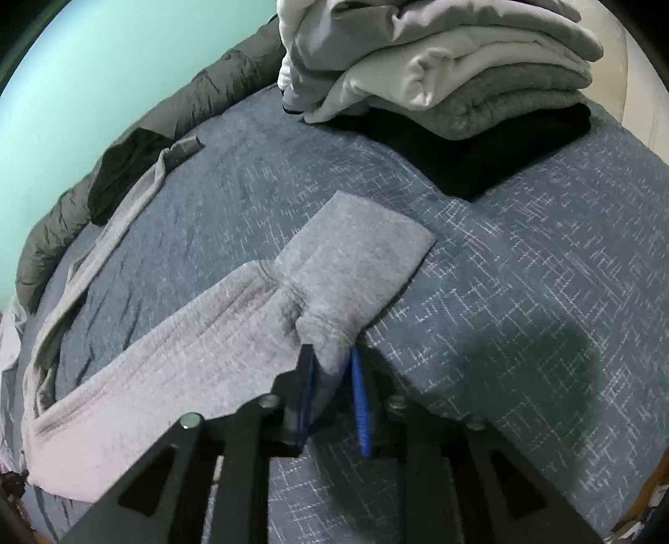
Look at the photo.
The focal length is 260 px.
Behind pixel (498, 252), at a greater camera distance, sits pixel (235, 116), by 16.9 in.
